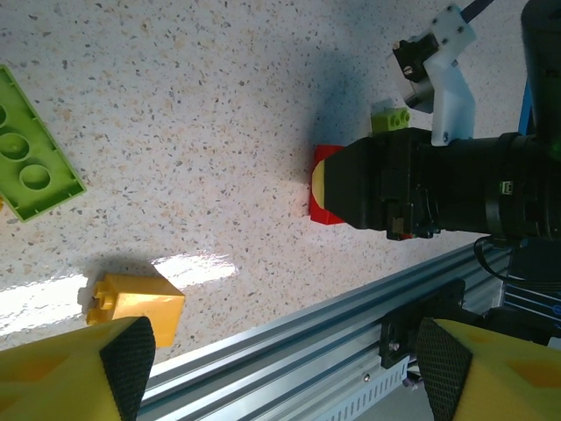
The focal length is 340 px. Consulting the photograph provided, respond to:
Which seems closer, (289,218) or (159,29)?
(159,29)

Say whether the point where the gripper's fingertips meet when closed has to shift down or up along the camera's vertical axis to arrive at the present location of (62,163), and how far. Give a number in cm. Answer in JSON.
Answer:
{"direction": "up", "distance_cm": 5.7}

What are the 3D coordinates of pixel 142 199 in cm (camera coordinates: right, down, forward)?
(-8.3, -0.6, 20.5)

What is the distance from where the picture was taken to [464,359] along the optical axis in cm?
7.1

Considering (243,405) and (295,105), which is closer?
(295,105)

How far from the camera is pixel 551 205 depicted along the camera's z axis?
16.0 centimetres

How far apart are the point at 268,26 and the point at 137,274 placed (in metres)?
0.19

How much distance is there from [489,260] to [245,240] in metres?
0.52

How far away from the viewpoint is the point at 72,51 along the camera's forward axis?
0.17 metres

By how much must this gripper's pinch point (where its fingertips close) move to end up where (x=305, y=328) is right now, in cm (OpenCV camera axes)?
(2.2, 7.8, 23.0)

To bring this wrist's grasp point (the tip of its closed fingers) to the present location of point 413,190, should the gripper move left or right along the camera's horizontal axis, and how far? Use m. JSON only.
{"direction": "right", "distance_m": 0.073}

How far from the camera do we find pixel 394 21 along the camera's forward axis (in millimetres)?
319

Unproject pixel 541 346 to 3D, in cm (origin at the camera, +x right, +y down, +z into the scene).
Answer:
(5.5, 2.9, 7.1)

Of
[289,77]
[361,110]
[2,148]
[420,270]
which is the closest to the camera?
[2,148]

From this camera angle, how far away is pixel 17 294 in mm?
174

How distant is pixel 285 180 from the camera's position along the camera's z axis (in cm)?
27.1

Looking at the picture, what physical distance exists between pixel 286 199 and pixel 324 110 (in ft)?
0.27

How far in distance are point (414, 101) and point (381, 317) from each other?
10.77 inches

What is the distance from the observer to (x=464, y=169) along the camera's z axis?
0.19 m

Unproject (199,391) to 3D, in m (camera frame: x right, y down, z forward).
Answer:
(-0.062, 0.139, 0.259)

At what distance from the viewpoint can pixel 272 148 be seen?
10.16 inches

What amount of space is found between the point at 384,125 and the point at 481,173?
14.7 centimetres

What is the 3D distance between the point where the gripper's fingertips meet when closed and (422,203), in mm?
139

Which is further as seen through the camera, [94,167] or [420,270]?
[420,270]

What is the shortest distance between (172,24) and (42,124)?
0.09 m

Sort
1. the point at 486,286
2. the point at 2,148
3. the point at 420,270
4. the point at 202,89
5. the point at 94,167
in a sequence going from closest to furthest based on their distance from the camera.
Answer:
the point at 2,148 < the point at 94,167 < the point at 202,89 < the point at 420,270 < the point at 486,286

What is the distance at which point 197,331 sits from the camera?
0.807ft
